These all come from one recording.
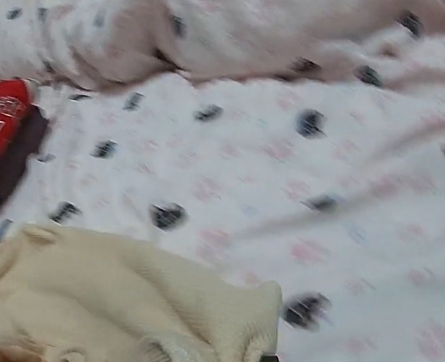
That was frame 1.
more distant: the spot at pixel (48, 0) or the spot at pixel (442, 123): the spot at pixel (48, 0)
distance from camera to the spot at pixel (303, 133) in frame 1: 0.390 metres
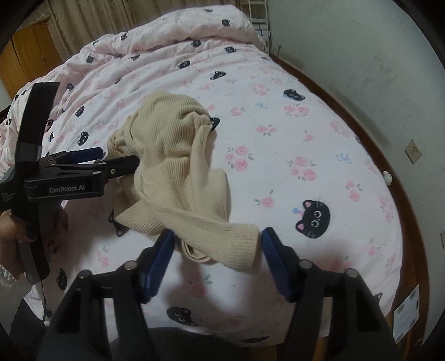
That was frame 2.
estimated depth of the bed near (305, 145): 0.156 metres
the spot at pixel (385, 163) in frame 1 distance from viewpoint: 0.323 metres
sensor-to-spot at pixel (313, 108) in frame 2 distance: 0.185 metres
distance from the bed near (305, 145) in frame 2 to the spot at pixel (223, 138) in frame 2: 0.088 metres
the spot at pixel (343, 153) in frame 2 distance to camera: 0.144 metres
